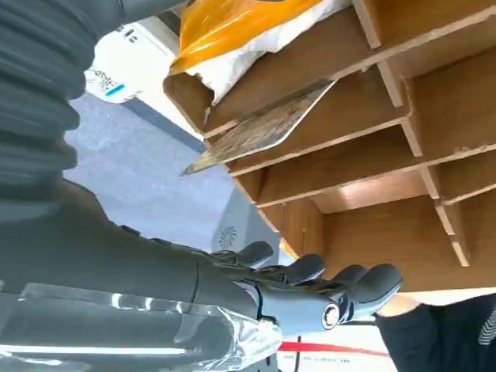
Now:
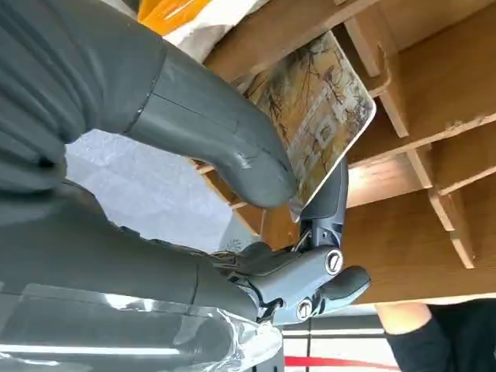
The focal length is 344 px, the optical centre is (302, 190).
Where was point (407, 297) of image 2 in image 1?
[411, 290]
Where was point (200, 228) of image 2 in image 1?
[194, 214]
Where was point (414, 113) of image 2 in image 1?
[428, 135]
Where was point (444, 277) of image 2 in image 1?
[440, 273]
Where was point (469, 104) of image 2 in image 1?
[474, 134]
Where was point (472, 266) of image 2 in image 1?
[467, 264]
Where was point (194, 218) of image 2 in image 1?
[188, 205]
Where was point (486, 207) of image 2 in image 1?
[482, 213]
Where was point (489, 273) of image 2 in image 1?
[482, 271]
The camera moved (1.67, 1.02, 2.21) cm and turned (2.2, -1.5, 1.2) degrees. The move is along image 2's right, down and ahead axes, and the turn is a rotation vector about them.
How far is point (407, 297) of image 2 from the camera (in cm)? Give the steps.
In image 1: (411, 290)
Lens distortion: small
Corrected for the turn = (411, 290) rotated by (-2.2, 1.5, -1.2) degrees = (425, 303)
Parallax in x = 425 - 407 = 18 px
Pixels from centre = 425 - 302 = 123 px
Depth = (focal length × move right - pixels from centre × move ahead) / parallax = (344 × 1.67 - 123 × 2.21) / 18 = (574.48 - 271.83) / 18 = 302.65 / 18 = 16.8 cm
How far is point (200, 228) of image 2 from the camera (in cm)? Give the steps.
In image 1: (194, 214)
Lens distortion: small
Corrected for the turn = (194, 214) rotated by (-2.2, 1.5, -1.2) degrees = (204, 229)
Parallax in x = 204 - 200 = 4 px, too small to triangulate
Depth ≈ 224.6 cm
